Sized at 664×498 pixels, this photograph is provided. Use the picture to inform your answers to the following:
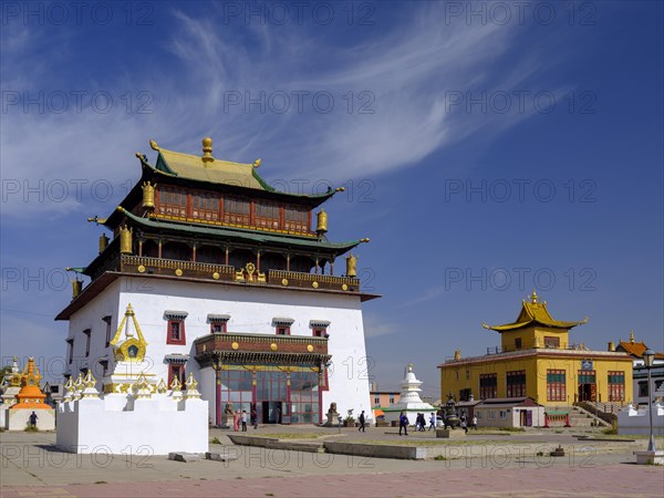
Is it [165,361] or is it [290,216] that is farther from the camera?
[290,216]

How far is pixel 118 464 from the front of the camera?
65.0 feet

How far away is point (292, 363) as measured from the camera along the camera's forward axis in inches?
1858

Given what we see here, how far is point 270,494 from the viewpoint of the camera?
45.3 feet

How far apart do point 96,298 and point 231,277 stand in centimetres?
1012

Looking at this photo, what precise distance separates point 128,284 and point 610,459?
32324 millimetres

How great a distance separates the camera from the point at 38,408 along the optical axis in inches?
1634

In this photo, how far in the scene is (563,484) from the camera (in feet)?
52.2

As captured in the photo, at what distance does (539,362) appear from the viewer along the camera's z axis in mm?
61969

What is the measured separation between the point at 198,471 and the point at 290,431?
21.4m

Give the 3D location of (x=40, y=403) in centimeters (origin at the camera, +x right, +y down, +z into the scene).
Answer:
(-1571, 832, 4247)

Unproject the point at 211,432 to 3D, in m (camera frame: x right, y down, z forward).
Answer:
(-5.78, 8.82, 37.94)

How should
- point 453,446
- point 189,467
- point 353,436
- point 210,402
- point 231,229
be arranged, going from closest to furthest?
point 189,467 → point 453,446 → point 353,436 → point 210,402 → point 231,229

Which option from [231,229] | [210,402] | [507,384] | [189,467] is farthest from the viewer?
[507,384]

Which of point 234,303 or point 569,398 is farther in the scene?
point 569,398

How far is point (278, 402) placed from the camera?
46562mm

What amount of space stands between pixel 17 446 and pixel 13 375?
24439mm

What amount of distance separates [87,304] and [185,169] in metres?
11.9

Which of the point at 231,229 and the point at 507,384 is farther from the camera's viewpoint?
the point at 507,384

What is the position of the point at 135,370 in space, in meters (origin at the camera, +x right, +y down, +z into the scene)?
(-6.54, 4.03, 26.23)

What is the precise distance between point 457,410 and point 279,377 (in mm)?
18864

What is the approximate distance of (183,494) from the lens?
44.5 ft

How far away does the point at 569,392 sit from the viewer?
6225 centimetres
